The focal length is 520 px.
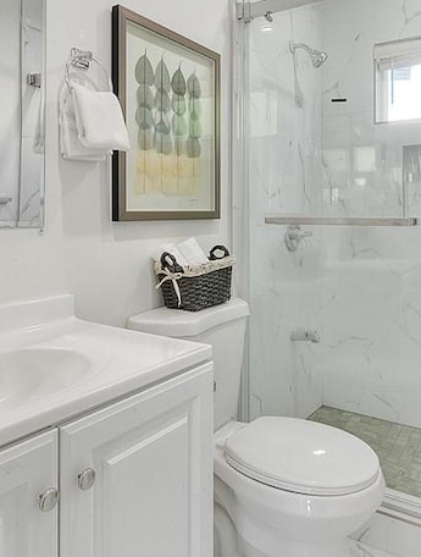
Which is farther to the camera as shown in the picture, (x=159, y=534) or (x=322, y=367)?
(x=322, y=367)

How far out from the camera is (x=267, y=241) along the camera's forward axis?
2.15 metres

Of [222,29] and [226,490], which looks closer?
[226,490]

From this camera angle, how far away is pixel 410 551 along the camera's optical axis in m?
1.77

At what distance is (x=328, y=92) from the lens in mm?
2107

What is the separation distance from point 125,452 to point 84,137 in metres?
0.80

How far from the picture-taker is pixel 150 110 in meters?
1.61

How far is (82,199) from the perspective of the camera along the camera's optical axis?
1406mm

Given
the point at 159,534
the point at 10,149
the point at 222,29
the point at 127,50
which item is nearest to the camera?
the point at 159,534

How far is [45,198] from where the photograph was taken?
51.5 inches

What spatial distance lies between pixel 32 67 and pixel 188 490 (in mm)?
1025

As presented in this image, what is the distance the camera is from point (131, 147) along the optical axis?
5.07 feet

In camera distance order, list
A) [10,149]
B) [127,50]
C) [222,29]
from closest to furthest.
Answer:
[10,149]
[127,50]
[222,29]

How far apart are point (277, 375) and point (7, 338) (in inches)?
51.0

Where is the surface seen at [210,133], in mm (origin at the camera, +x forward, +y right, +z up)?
(1905, 0, 526)

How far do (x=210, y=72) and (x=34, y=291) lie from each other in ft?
3.55

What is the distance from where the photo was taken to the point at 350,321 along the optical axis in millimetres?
2152

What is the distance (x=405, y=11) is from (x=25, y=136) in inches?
55.5

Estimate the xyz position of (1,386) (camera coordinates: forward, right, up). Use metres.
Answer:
(1.05, -0.42, -0.22)

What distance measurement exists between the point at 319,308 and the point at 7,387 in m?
1.43

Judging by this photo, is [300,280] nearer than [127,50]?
No

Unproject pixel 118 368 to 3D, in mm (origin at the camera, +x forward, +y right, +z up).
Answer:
(926, -163, -160)

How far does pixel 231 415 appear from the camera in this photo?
178cm
